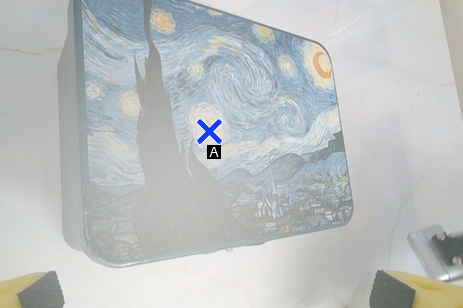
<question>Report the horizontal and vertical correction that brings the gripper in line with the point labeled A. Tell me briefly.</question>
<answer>2 millimetres left and 22 millimetres up, then it's aligned.</answer>
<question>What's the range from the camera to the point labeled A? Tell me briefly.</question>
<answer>Roughly 156 millimetres.</answer>
